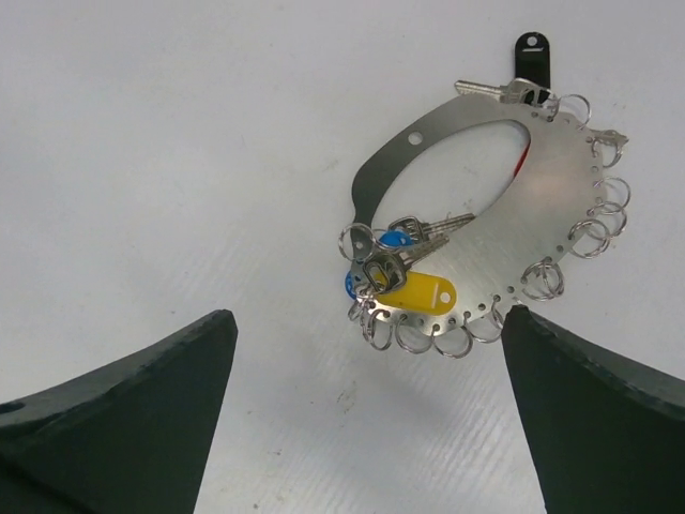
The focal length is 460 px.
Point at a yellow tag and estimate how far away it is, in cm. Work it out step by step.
Location: (417, 292)
Endpoints: (413, 311), (422, 273)
Size in the image = √((422 - 413)² + (311 - 273)²) = 39 px
Real size ≈ 2.2 cm
Depth = focal length × real size / size in the image = 460 × 2.2 / 39 = 25.9 cm
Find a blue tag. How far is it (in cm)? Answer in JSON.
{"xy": [389, 239], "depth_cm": 27.6}
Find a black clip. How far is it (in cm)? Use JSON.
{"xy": [532, 53], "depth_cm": 30.0}
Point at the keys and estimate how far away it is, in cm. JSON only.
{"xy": [429, 227], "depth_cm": 28.0}
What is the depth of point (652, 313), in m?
0.268
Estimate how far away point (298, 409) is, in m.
0.259
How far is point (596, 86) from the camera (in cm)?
29.7
